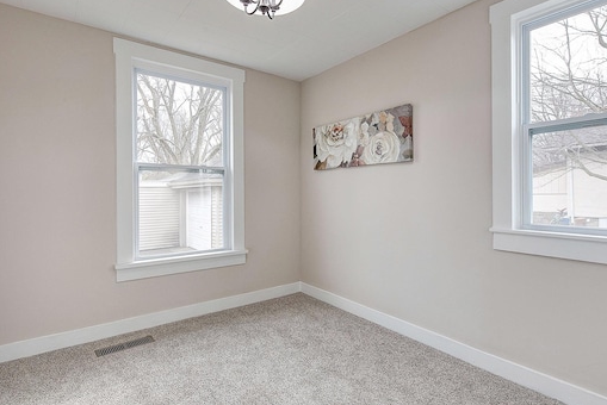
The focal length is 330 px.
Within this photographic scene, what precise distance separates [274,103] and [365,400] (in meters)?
3.01

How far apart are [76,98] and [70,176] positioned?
0.63 meters

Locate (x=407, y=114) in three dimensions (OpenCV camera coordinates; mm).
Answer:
(862, -731, 2774)

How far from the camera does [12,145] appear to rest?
241 cm

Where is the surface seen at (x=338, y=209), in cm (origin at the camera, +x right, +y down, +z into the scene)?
(36, 7, 350)

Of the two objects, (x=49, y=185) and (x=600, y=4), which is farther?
(x=49, y=185)

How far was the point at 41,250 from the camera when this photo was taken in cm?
252

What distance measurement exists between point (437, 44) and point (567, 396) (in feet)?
8.10

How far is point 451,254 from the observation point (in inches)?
99.3

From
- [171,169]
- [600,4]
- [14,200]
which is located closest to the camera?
[600,4]

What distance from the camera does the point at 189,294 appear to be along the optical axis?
3243 millimetres

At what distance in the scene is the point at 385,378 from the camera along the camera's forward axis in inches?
86.9

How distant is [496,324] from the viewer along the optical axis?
2.27m

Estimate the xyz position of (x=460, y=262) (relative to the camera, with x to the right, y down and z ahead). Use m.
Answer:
(1.16, 0.44, 2.46)

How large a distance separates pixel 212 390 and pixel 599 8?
3.19m

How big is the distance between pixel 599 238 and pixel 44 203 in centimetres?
364

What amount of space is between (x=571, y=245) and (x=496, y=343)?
32.2 inches

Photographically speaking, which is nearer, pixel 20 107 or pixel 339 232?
pixel 20 107

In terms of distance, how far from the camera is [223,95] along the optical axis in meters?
3.51

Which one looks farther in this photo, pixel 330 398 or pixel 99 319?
pixel 99 319

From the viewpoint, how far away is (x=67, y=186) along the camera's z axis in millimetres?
2612

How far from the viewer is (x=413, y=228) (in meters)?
2.78

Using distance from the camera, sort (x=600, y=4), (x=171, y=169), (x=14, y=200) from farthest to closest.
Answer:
(x=171, y=169) → (x=14, y=200) → (x=600, y=4)
